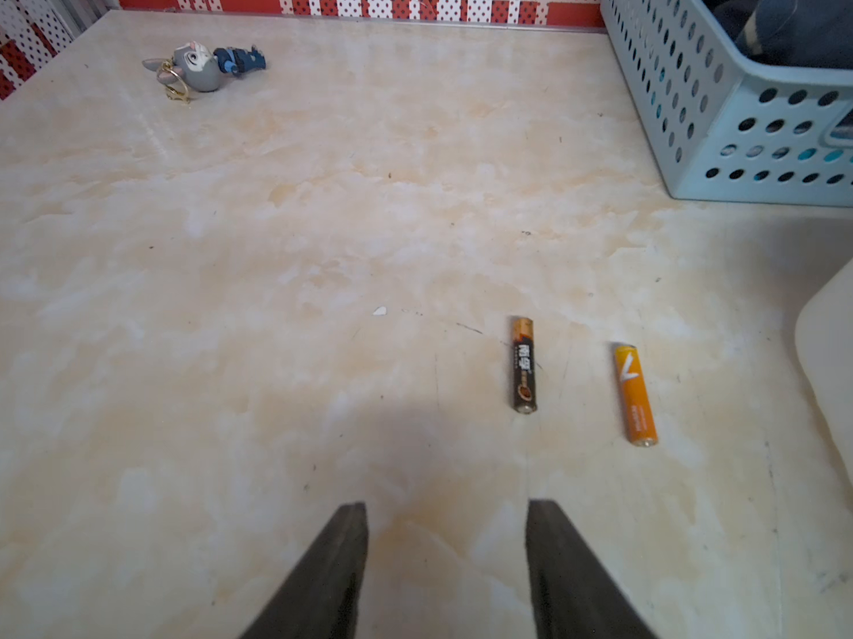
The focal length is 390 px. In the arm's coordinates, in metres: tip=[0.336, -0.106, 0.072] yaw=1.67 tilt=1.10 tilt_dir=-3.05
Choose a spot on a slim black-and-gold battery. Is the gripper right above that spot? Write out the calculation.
Slim black-and-gold battery: at (525, 403)
Where the gripper would land: (441, 551)
Error right in the picture ≈ 0.036 m
Error up in the picture ≈ 0.052 m
Picture right, in the arm's axes = (cos(yaw), sin(yaw)) = (cos(1.67), sin(1.67)) = (-0.099, 0.995)
Picture up, in the arm's axes = (-sin(yaw), cos(yaw)) = (-0.995, -0.099)
Move = error right · picture right + error up · picture up = 0.036 · (-0.099, 0.995) + 0.052 · (-0.995, -0.099) = (-0.055, 0.031) m
New position = tip + move = (0.336, -0.106) + (-0.055, 0.031) = (0.281, -0.075) m
Length of the move = √((-0.055)² + 0.031²) = 0.063 m
Lined up (within 0.02 m)? 0.063 ≥ 0.02, so no
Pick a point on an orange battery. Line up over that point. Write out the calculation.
Orange battery: at (632, 387)
Where the gripper would land: (441, 551)
Error right in the picture ≈ 0.086 m
Error up in the picture ≈ 0.060 m
Picture right, in the arm's axes = (cos(yaw), sin(yaw)) = (cos(1.67), sin(1.67)) = (-0.099, 0.995)
Picture up, in the arm's axes = (-sin(yaw), cos(yaw)) = (-0.995, -0.099)
Move = error right · picture right + error up · picture up = 0.086 · (-0.099, 0.995) + 0.060 · (-0.995, -0.099) = (-0.068, 0.080) m
New position = tip + move = (0.336, -0.106) + (-0.068, 0.080) = (0.268, -0.026) m
Length of the move = √((-0.068)² + 0.080²) = 0.105 m
Lined up to begin with (within 0.02 m)? 0.105 ≥ 0.02, so no
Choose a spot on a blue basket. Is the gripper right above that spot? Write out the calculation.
Blue basket: at (739, 121)
Where the gripper would land: (441, 551)
Error right in the picture ≈ 0.156 m
Error up in the picture ≈ 0.177 m
Picture right, in the arm's axes = (cos(yaw), sin(yaw)) = (cos(1.67), sin(1.67)) = (-0.099, 0.995)
Picture up, in the arm's axes = (-sin(yaw), cos(yaw)) = (-0.995, -0.099)
Move = error right · picture right + error up · picture up = 0.156 · (-0.099, 0.995) + 0.177 · (-0.995, -0.099) = (-0.192, 0.138) m
New position = tip + move = (0.336, -0.106) + (-0.192, 0.138) = (0.144, 0.032) m
Length of the move = √((-0.192)² + 0.138²) = 0.236 m
Lined up (within 0.02 m)? 0.236 ≥ 0.02, so no
